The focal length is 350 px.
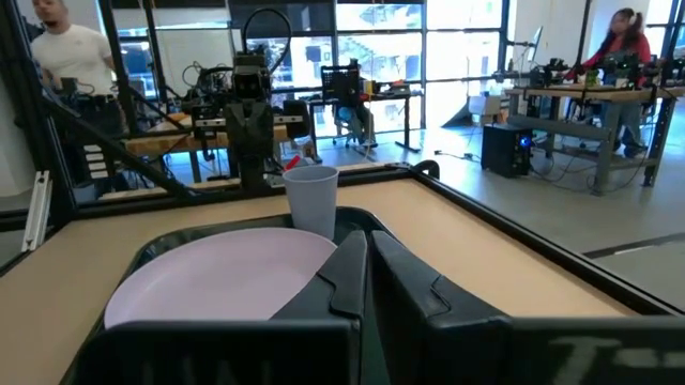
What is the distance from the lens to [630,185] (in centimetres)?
278.5

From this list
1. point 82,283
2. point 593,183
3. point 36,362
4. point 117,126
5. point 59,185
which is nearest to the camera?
point 36,362

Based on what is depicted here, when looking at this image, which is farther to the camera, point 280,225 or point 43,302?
point 280,225

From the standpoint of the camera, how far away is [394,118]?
444.6cm

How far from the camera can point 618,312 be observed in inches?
13.38

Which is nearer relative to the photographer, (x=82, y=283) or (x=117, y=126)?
(x=82, y=283)

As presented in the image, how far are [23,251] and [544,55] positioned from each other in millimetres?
4340

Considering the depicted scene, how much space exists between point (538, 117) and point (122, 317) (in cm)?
361.4

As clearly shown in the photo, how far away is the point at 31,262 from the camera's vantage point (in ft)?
1.68

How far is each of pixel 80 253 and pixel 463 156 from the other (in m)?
3.68

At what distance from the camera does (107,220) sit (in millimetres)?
649

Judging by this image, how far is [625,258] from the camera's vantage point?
183.8 cm

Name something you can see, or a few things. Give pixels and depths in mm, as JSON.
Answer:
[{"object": "cup", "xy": [311, 201], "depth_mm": 486}]

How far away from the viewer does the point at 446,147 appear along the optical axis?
4075mm

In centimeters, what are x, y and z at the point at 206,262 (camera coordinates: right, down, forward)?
(-17.8, 9.3, 45.5)

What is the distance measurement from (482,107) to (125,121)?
4346 millimetres

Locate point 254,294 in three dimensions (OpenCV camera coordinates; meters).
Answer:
(-0.100, 0.118, 0.399)

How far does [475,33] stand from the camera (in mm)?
4511
